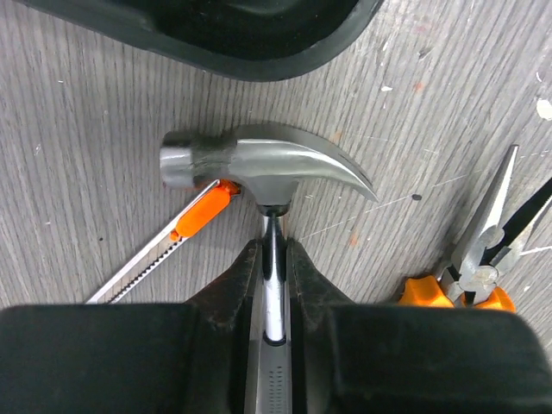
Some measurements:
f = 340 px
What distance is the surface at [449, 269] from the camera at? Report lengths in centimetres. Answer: 14.7 cm
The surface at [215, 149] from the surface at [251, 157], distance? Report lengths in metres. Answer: 0.012 m
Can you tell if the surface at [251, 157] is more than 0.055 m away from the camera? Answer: yep
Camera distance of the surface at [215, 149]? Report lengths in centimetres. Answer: 11.1 cm
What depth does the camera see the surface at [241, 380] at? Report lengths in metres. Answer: 0.064 m
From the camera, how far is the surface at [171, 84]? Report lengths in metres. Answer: 0.112 m
